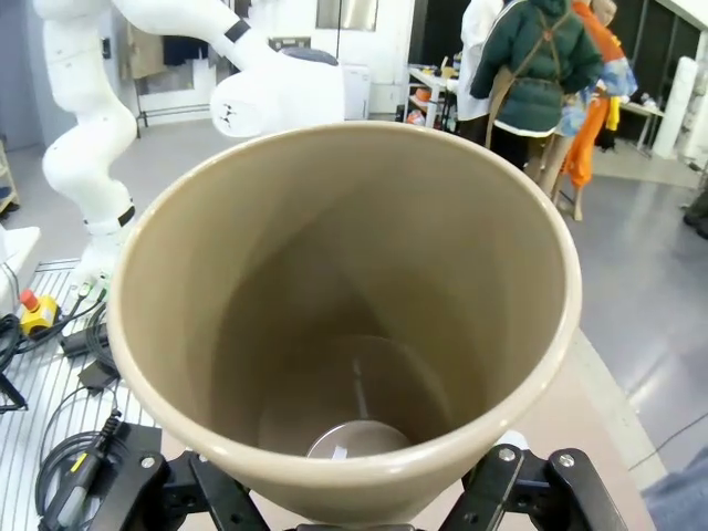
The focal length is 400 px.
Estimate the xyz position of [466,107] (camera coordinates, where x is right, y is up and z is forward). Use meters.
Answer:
(0.625, 0.977, 2.083)

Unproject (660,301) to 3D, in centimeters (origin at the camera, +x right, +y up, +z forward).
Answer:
(192.3, -13.3, 202.2)

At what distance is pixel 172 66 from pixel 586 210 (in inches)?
146.88

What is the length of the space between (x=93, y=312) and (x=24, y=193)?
2.928 meters

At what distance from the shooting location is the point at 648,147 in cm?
443.4

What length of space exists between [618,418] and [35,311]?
2033 millimetres

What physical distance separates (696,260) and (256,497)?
357.5 centimetres

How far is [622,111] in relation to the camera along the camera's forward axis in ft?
13.060

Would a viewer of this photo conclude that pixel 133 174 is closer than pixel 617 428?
No

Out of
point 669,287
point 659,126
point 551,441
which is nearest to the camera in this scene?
point 551,441

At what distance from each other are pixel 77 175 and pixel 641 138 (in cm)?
589.3

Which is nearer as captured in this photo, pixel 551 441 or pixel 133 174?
pixel 551 441

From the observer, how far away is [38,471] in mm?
468

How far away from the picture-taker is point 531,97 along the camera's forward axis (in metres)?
1.544

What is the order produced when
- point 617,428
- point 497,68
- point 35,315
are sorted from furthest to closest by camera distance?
1. point 497,68
2. point 617,428
3. point 35,315

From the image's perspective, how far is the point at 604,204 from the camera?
2.909 metres

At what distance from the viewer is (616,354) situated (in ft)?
5.532

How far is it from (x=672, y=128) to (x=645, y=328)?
4.143m

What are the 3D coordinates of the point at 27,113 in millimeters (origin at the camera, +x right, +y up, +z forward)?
(-3393, 1723, 2876)

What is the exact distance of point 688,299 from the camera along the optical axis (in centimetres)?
206.5

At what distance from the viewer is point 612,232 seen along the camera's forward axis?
2.568 metres

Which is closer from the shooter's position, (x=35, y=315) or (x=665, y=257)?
(x=35, y=315)

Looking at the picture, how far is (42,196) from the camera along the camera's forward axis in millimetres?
2430
